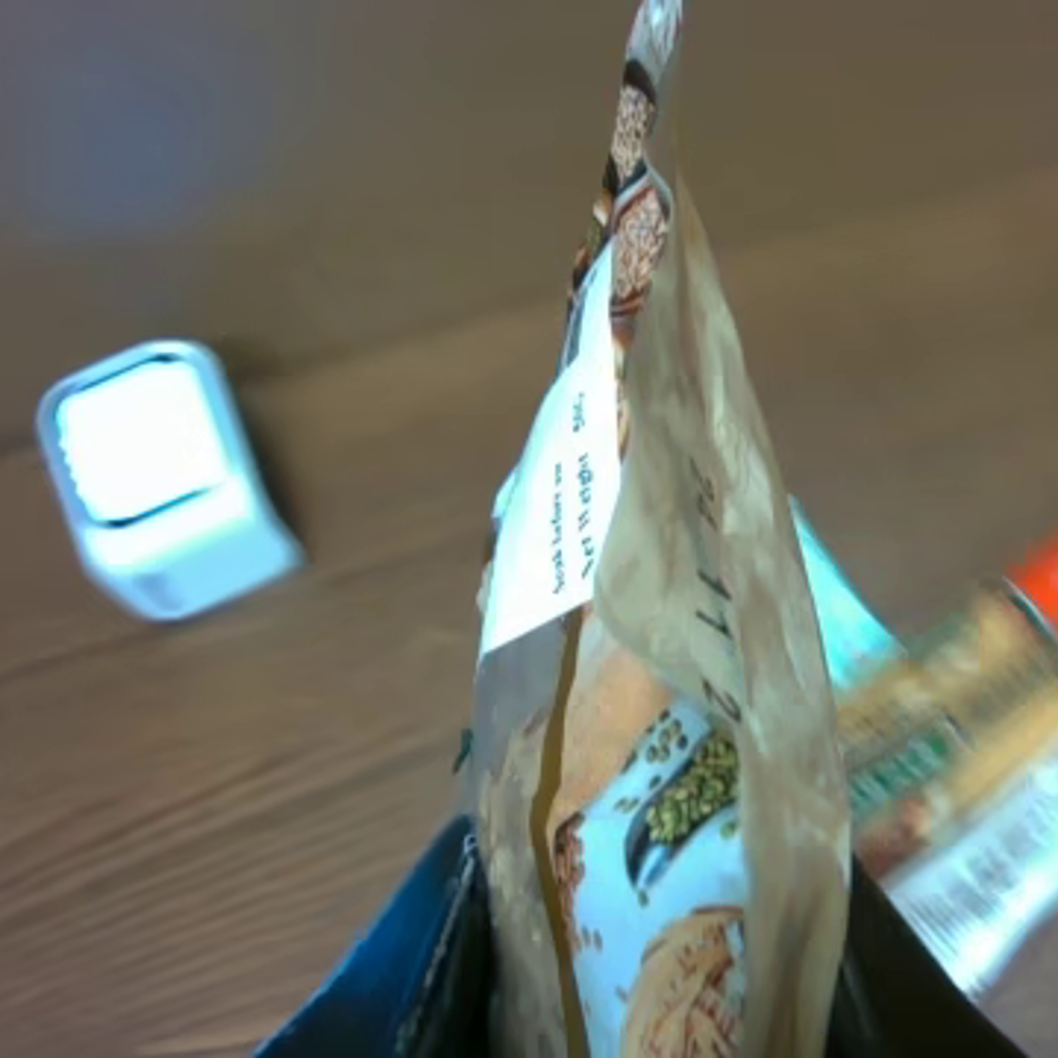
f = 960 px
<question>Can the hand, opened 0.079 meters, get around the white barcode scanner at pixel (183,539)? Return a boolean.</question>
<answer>false</answer>
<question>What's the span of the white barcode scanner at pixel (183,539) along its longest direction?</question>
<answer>I'd say 14.0 centimeters.</answer>
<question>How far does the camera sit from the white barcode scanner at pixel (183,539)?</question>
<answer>It's roughly 48.4 centimeters from the lens.</answer>
